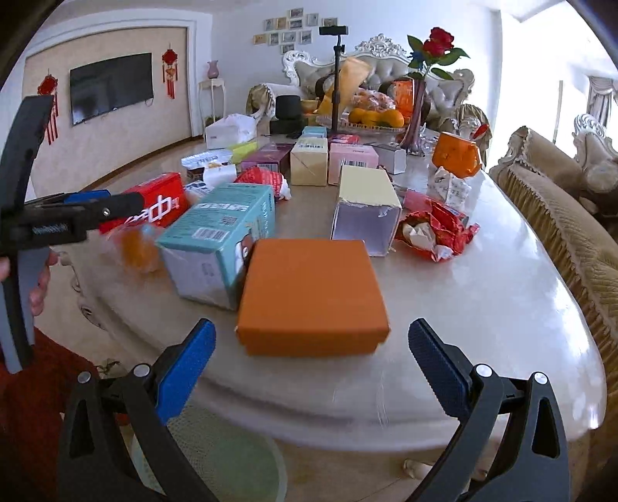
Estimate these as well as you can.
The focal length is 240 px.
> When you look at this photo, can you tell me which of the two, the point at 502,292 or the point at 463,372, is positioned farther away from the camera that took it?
the point at 502,292
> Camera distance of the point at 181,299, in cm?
about 14 cm
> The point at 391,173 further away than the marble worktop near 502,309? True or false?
true
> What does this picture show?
A gripper is held in front of a glossy table covered with boxes, wrappers and other items, in a living room with ornate sofas and a wall-mounted television.
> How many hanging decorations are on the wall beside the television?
There are two hanging decorations, one on each side of the television.
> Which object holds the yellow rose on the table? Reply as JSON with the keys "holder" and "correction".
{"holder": "a tall vase", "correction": "The rose is red, not yellow."}
